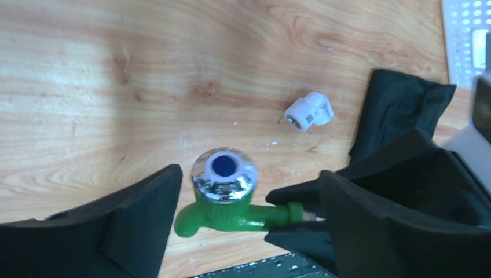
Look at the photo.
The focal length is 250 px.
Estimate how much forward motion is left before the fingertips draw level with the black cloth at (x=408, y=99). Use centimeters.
About 26.7 centimetres
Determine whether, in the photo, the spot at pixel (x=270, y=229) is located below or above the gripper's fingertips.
Below
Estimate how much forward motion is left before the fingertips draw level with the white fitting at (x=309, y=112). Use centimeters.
About 15.1 centimetres
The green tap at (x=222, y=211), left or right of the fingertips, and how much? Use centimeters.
1.6 centimetres to the left
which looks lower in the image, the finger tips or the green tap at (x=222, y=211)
The green tap at (x=222, y=211)
